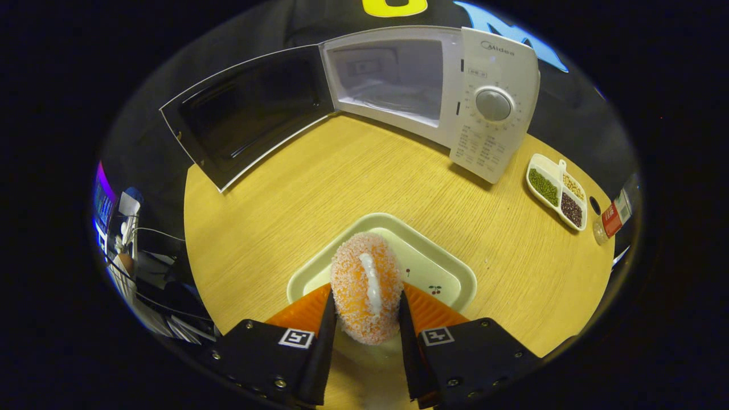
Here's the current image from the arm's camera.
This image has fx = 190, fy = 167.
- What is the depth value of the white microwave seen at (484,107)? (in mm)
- ~127 millimetres
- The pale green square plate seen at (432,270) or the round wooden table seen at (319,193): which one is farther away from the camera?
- the round wooden table
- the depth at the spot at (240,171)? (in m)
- ~0.280 metres
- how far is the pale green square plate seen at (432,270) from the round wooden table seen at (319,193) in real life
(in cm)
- ~17.7 centimetres
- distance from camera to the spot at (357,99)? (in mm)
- ~341 millimetres
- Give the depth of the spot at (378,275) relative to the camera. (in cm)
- ~11.1 centimetres
